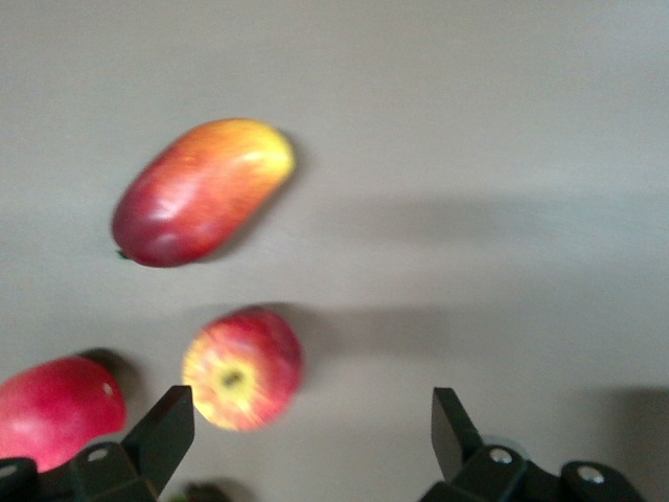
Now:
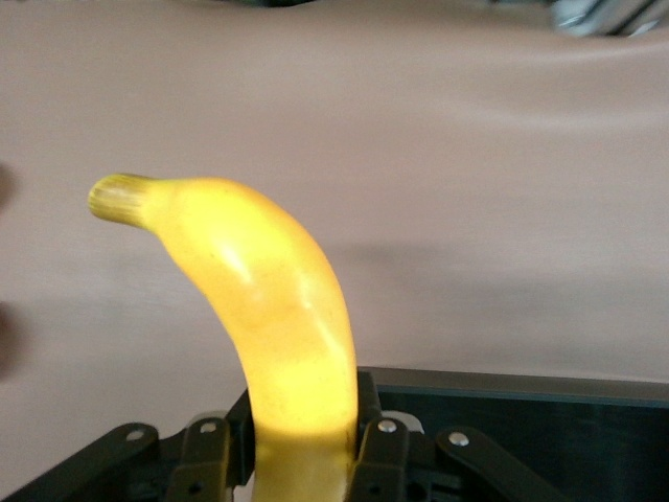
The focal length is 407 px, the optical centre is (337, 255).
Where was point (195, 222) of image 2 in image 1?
out of view
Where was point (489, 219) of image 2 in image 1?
out of view
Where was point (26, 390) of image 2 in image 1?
[348, 402]
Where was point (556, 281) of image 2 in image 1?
out of view
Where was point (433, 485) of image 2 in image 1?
on the gripper
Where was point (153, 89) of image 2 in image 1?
[483, 35]
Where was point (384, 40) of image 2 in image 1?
out of view
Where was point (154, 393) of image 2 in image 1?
[491, 404]
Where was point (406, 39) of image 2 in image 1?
out of view
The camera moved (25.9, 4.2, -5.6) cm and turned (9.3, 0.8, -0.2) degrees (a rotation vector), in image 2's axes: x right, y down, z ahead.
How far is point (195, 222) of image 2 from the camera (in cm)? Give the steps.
In image 1: out of view, so can't triangulate
Estimated depth ≈ 12.1 cm
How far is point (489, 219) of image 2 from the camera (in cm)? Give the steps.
In image 1: out of view, so can't triangulate
Estimated depth ≈ 34.5 cm
